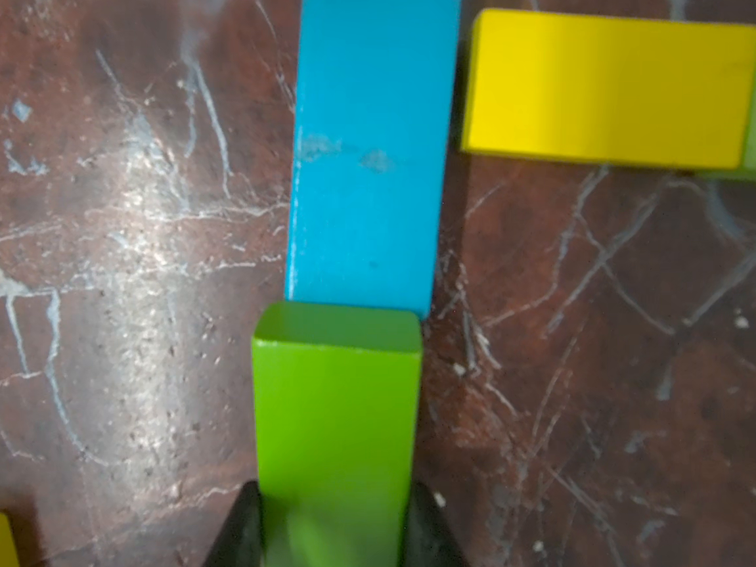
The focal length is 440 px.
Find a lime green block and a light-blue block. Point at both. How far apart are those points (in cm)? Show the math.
Lime green block: at (334, 355), depth ≈ 7.6 cm
Light-blue block: at (378, 49), depth ≈ 8.3 cm
Gap in the image plane ≈ 5.3 cm
Depth gap = 8.3 - 7.6 = 0.7 cm
Straight-line distance = sqrt(gap in the image plane^2 + depth gap^2) = sqrt(5.3^2 + 0.7^2) = 5.3 cm
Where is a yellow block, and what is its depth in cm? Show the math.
Pixel: (584, 87)
Edges: (468, 81), (750, 99)
Apparent size = sqrt((750 - 468)^2 + (99 - 81)^2) = 283 px
Physical size ≈ 5.1 cm
Depth = focal length * physical size / apparent size = 440 * 5.1 / 283 = 7.9 cm
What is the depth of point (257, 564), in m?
0.09
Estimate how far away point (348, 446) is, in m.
0.08
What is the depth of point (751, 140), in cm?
8.2
